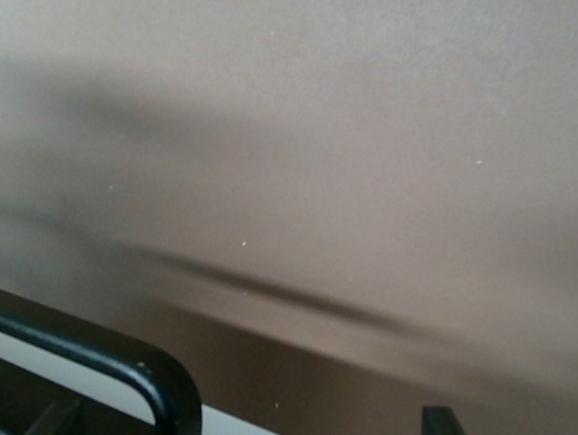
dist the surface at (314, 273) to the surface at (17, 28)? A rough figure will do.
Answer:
approximately 9 inches
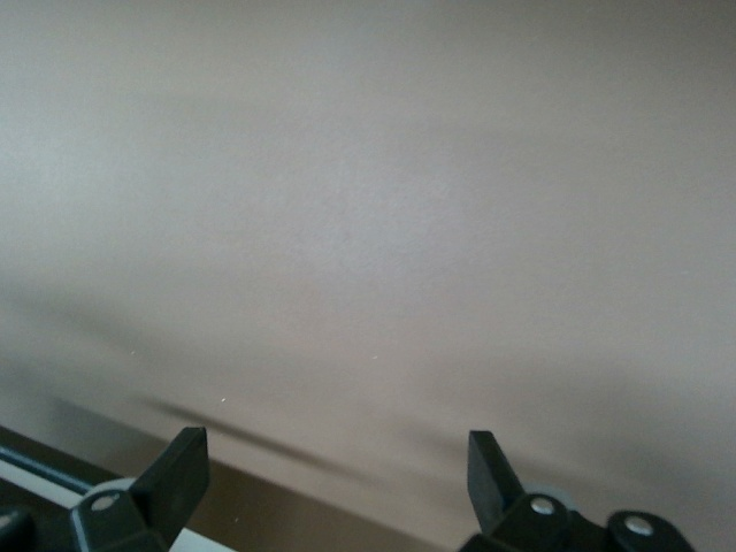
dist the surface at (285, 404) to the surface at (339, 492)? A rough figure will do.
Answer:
approximately 3 inches
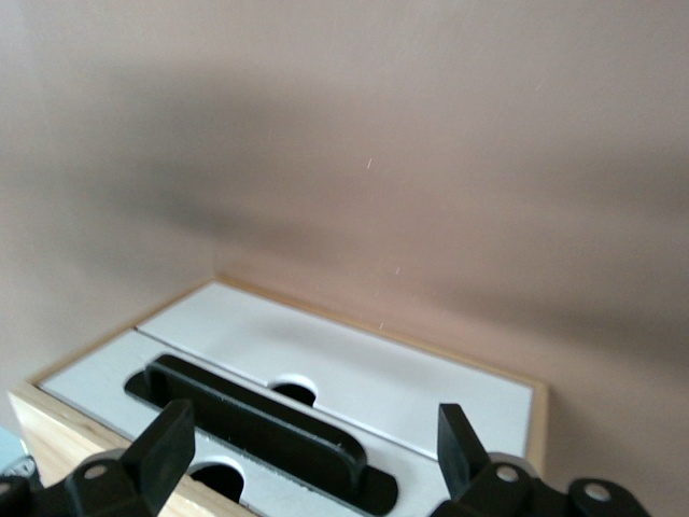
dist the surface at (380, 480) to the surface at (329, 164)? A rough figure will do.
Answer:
approximately 9 inches
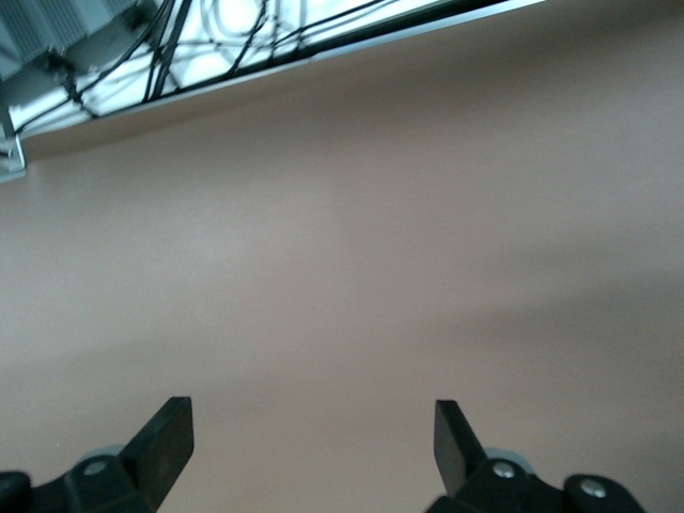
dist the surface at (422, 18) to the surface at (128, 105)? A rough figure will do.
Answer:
approximately 14 inches
